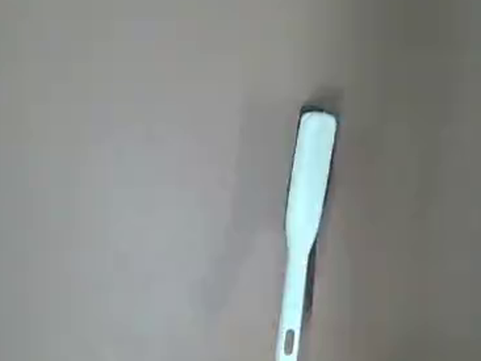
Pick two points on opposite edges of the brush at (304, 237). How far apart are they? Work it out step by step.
Real size ~ 3.6 cm
Edges: (285, 234), (317, 239)
Apparent size = sqrt((317 - 285)**2 + (239 - 234)**2) = 32 px
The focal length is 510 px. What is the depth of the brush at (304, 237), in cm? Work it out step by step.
Distance = focal length * real size / apparent size = 510 * 3.6 / 32 = 57.4 cm
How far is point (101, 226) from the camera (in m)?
0.605
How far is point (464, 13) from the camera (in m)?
0.553
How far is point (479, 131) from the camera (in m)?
0.581
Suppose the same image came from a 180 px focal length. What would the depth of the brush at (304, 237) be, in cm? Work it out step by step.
Distance = focal length * real size / apparent size = 180 * 3.6 / 32 = 20.2 cm
